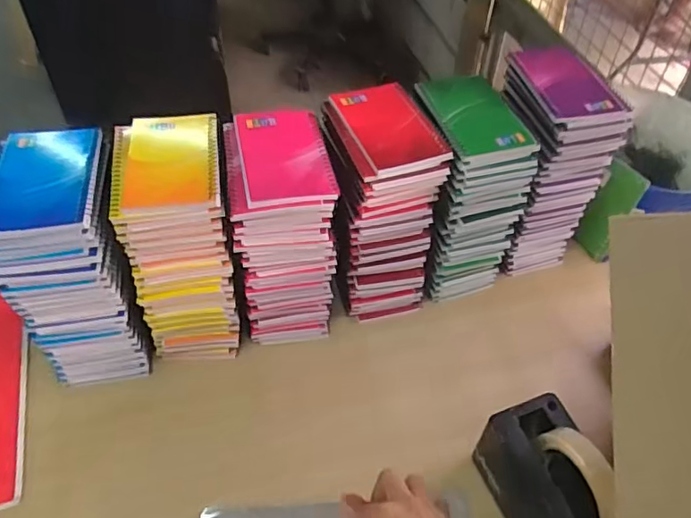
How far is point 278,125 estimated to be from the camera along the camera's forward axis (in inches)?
22.98

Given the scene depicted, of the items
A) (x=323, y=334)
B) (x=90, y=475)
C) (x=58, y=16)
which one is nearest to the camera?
(x=90, y=475)

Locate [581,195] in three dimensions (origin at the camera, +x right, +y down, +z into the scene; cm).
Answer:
(29.1, -7.9, 68.7)

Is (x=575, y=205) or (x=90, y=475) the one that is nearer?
(x=90, y=475)

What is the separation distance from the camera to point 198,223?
51.5 centimetres

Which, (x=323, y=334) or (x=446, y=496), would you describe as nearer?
(x=446, y=496)

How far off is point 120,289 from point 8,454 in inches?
8.16

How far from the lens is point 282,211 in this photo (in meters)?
0.521

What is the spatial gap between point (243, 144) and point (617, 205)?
19.26 inches

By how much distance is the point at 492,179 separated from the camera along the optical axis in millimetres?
586

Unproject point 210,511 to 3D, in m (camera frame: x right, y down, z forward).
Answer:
(-0.130, 0.244, 0.551)

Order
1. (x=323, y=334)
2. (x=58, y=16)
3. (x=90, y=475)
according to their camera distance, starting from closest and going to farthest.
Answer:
(x=90, y=475), (x=323, y=334), (x=58, y=16)

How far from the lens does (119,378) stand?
0.645 meters

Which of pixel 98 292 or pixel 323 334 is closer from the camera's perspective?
pixel 98 292

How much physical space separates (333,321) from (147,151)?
305 millimetres

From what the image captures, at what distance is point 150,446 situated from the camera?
59.1 cm

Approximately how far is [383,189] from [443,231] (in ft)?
0.412

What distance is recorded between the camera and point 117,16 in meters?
1.974

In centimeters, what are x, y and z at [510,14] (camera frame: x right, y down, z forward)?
(59.0, -87.2, 200.0)

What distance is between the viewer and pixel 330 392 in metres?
0.632

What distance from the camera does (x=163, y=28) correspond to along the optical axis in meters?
2.075

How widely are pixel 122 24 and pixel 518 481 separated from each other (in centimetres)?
203.5

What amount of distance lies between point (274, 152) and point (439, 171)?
16.4 centimetres
